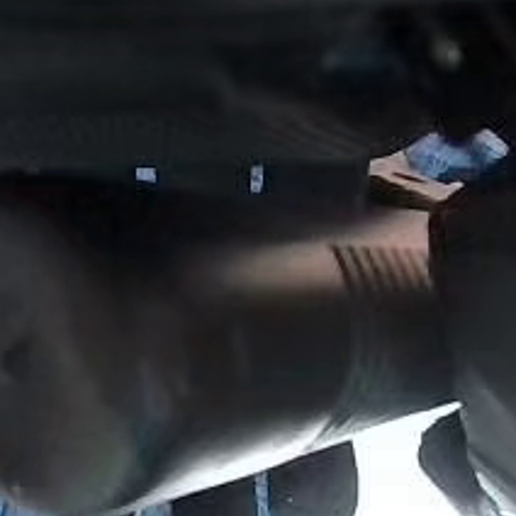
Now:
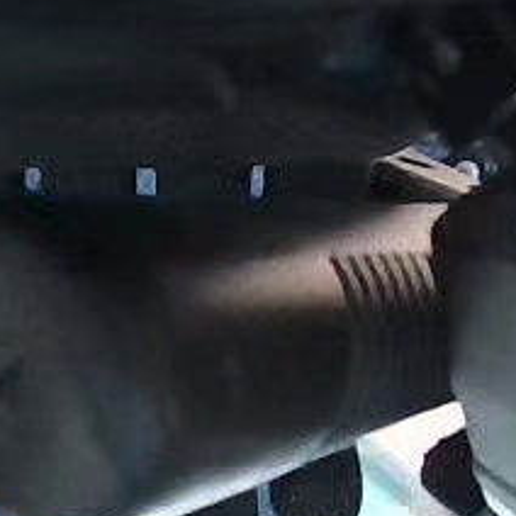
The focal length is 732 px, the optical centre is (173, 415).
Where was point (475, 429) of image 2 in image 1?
on the gripper
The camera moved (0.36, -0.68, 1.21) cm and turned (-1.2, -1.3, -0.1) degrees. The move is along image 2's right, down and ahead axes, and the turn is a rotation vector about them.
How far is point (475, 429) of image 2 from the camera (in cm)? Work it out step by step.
Same point in image 1: it moves with the camera, so can't triangulate
Depth by eye ≈ 7.4 cm
